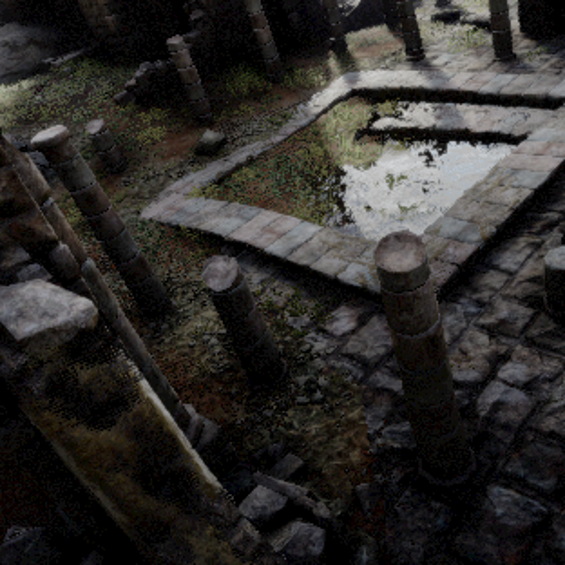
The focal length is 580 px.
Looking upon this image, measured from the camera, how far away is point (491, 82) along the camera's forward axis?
16.0 m

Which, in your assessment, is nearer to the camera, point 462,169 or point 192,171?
point 462,169

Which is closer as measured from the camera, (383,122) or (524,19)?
(383,122)

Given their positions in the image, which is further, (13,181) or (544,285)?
(544,285)

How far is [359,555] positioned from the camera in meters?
6.08

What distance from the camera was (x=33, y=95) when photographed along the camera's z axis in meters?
23.2

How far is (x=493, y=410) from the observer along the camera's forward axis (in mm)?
7516

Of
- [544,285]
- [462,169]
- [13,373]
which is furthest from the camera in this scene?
[462,169]

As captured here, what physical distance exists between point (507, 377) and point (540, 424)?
3.07 feet

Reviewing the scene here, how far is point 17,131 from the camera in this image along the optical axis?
20.7m

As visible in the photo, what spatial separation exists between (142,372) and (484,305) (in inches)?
224

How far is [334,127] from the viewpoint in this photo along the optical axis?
1768 cm

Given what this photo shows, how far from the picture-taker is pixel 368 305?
10170 millimetres

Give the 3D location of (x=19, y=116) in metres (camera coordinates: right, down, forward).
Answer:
(-8.95, -5.70, 21.37)

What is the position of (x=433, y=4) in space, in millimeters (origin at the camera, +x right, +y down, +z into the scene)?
(7236, -13005, 26957)

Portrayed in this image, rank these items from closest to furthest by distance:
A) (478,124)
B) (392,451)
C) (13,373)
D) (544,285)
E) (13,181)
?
1. (13,373)
2. (13,181)
3. (392,451)
4. (544,285)
5. (478,124)

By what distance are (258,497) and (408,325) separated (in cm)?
283

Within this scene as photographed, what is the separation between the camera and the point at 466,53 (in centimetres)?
1961

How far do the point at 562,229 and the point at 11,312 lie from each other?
9.22 meters

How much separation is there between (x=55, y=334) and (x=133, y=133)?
16.5m

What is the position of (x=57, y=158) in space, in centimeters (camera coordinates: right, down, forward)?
(-357, -199, 988)

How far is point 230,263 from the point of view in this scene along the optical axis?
8.40 meters

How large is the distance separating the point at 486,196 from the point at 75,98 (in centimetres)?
1654
